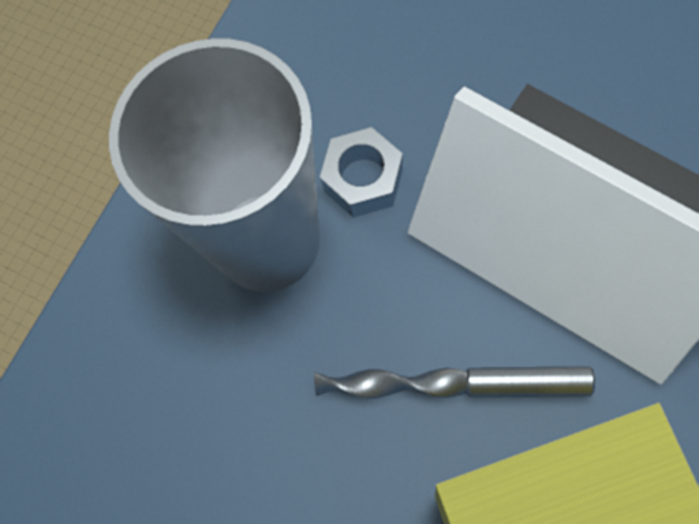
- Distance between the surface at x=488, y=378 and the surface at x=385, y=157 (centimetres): 10.4
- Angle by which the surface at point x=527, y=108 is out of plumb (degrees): 90
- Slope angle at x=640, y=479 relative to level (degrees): 0
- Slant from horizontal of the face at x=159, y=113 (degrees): 85
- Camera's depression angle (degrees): 72
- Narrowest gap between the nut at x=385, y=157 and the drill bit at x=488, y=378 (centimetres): 7.0
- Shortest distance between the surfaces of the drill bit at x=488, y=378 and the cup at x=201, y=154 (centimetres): 4.1
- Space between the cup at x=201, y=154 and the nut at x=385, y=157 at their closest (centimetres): 0.9
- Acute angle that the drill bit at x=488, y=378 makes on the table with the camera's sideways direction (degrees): 0
